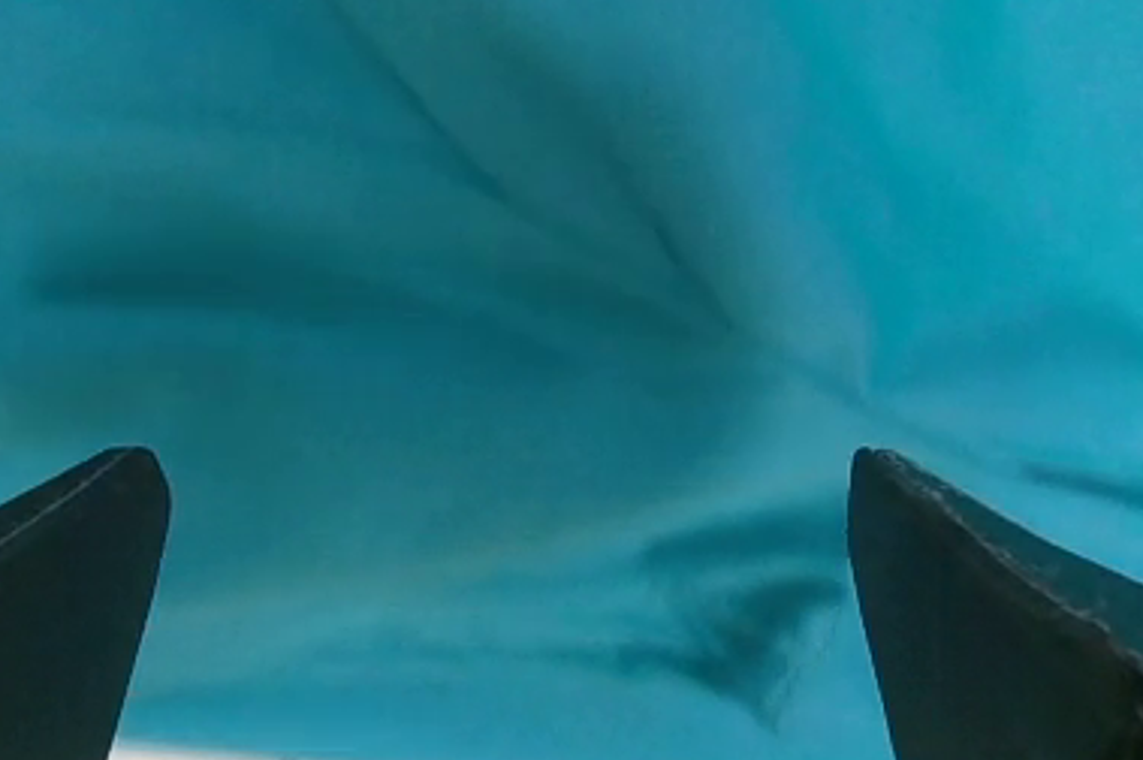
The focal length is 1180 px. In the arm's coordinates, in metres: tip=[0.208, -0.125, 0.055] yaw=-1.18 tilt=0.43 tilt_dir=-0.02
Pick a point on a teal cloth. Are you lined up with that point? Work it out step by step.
Teal cloth: pixel (490, 49)
Where the gripper would land: (459, 307)
Offset right in the image: about 0.005 m
Offset up in the image: about 0.042 m
Image right, in the arm's axes = (cos(yaw), sin(yaw)) = (cos(-1.18), sin(-1.18)) = (0.381, -0.925)
Image up, in the arm's axes = (-sin(yaw), cos(yaw)) = (0.925, 0.381)
Move = offset right * image right + offset up * image up = 0.005 * (0.381, -0.925) + 0.042 * (0.925, 0.381) = (0.041, 0.011) m
New position = tip + move = (0.208, -0.125) + (0.041, 0.011) = (0.249, -0.114) m
Distance to move = sqrt(0.041^2 + 0.011^2) = 0.042 m
Lined up (within 0.02 m)? 0.042 >= 0.02, so no
